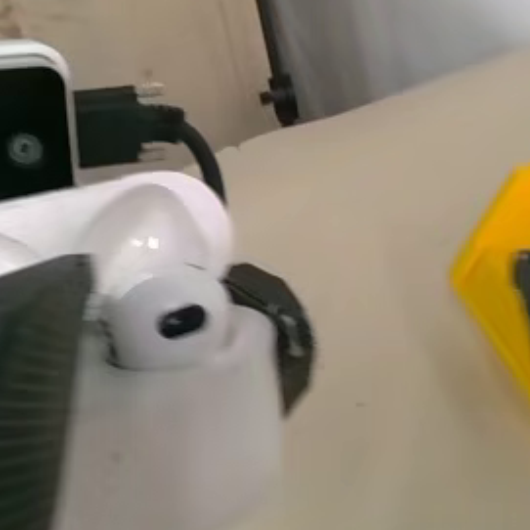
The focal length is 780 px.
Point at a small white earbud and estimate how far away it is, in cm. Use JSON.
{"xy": [167, 319], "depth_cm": 11.0}
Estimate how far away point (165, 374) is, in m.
0.111
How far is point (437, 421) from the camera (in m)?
0.331
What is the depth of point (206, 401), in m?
0.113
